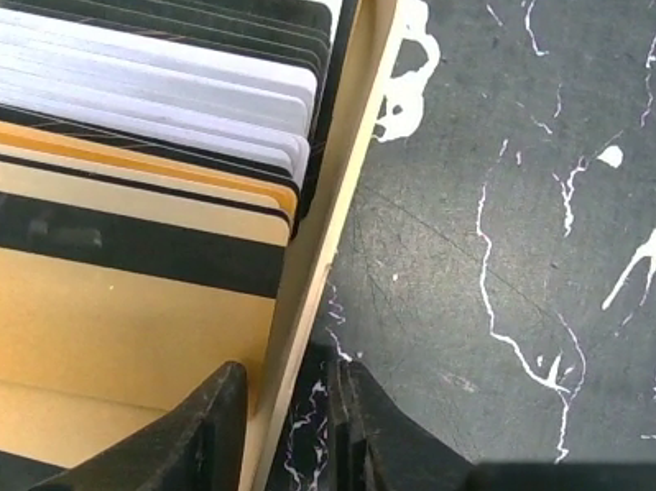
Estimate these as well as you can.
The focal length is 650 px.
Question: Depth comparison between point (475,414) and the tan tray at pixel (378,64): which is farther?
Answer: point (475,414)

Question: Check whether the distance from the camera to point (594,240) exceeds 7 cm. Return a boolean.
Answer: true

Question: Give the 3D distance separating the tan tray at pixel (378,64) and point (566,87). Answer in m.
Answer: ~0.063 m

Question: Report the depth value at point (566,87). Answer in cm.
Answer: ~16.8 cm

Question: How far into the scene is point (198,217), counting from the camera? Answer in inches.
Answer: ~5.3 in

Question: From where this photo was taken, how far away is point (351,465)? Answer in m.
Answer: ~0.090 m

